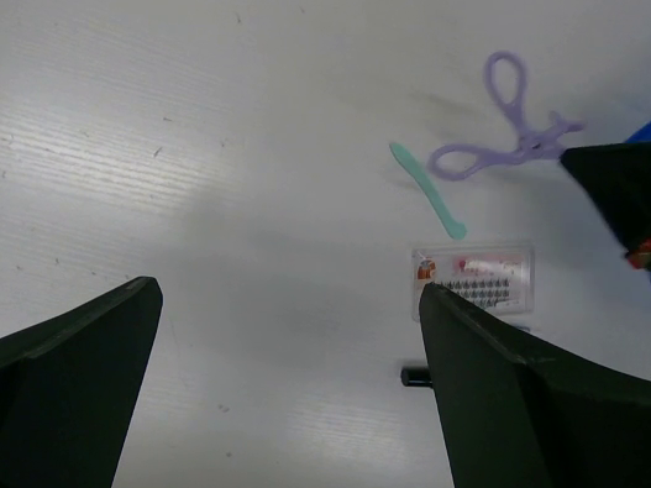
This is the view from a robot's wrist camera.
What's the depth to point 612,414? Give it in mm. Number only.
62

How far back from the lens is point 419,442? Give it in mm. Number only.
442

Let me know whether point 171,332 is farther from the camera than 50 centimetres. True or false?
False

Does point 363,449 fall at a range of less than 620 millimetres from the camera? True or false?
True

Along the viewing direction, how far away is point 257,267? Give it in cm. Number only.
39.1

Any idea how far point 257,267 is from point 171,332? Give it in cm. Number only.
8.5

